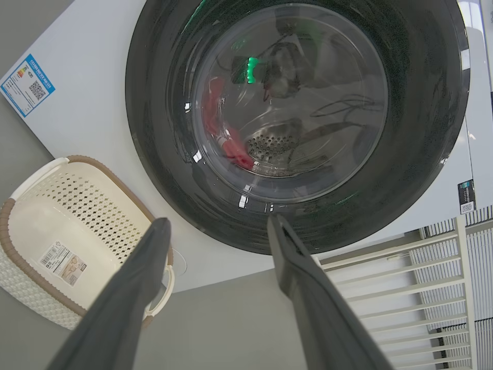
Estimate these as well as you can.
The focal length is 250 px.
Question: Put a dot at the midpoint of the blue label sticker near (27, 86) and the washer near (319, 111): is the washer near (319, 111) to the dot's right or left?
A. right
B. left
Answer: A. right

Question: To slide the blue label sticker near (27, 86) until it touches the washer near (319, 111), which way, left or right, must the blue label sticker near (27, 86) be pushed as seen in the image?
A. left
B. right
Answer: B. right

